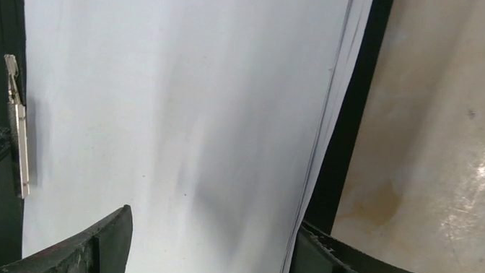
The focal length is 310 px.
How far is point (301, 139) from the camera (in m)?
0.139
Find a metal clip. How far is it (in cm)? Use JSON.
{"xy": [16, 107], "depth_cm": 21.4}
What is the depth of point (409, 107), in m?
0.118
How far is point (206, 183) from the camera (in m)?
0.169
